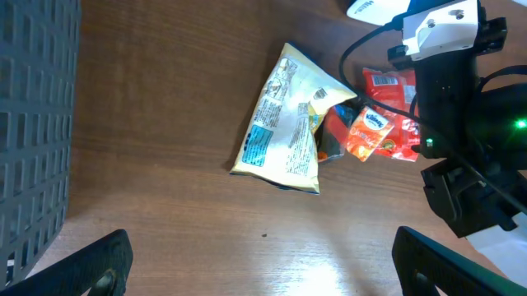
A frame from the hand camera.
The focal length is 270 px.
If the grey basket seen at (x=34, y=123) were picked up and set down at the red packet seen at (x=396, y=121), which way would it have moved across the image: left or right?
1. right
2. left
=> 1
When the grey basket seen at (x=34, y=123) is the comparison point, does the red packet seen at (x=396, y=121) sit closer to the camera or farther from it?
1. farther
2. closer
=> 1
